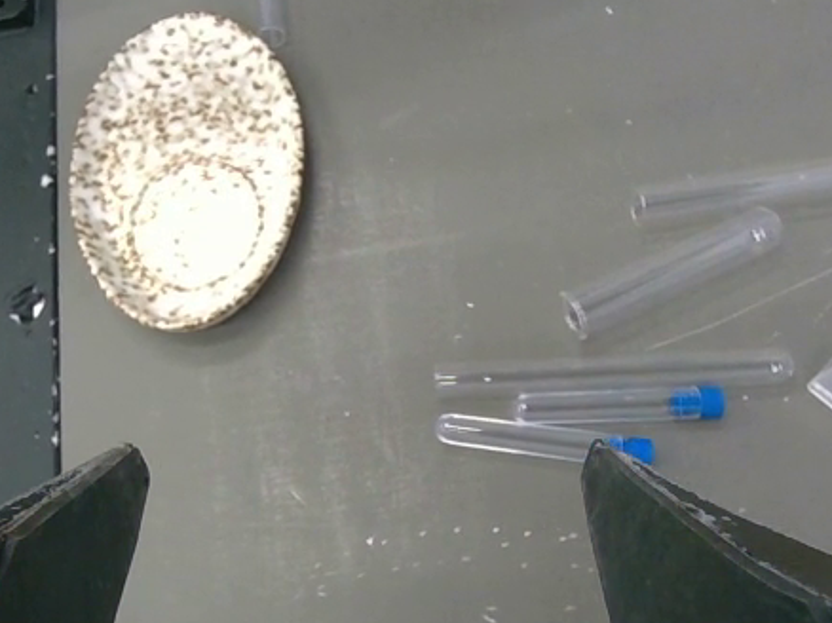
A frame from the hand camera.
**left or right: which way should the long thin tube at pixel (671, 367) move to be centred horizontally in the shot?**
left

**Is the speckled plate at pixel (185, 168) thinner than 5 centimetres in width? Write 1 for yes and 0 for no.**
0

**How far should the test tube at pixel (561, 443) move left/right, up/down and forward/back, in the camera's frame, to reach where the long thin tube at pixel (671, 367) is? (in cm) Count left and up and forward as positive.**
[-4.8, 3.2, 0.4]

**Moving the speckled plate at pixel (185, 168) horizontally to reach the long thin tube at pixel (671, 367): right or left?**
right

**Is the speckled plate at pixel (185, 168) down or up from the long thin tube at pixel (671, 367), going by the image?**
up

